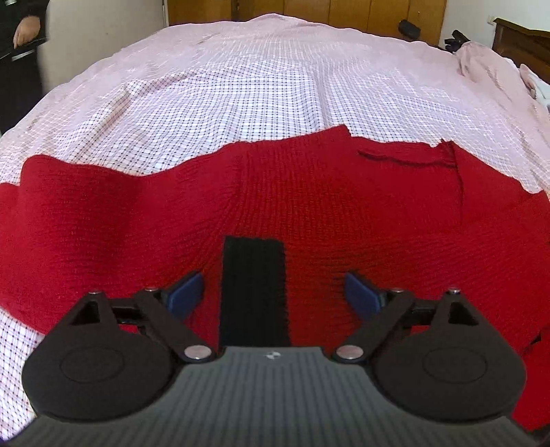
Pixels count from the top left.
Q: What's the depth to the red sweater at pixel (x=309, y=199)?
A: 19.0 centimeters
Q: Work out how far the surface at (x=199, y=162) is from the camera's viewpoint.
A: 21.5 centimeters
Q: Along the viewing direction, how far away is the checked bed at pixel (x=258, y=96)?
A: 31.0 centimeters
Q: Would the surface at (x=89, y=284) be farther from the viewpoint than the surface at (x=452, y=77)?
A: No
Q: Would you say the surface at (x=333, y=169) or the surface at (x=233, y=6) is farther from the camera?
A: The surface at (x=233, y=6)
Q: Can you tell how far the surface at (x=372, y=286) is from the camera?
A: 11.5 centimeters
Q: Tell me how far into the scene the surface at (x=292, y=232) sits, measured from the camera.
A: 17.0 centimeters
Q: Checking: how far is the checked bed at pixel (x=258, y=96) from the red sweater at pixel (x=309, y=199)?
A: 19.6 centimeters
